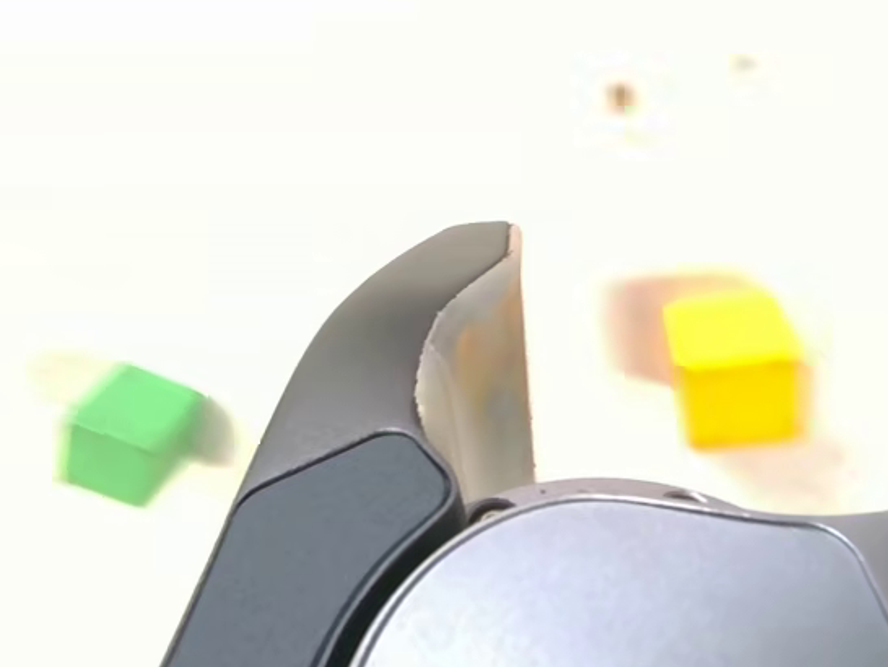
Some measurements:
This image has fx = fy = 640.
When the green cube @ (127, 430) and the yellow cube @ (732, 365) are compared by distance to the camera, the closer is the yellow cube.
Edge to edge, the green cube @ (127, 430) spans 1.9 inches.
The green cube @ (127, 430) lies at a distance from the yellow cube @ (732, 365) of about 9.5 inches.
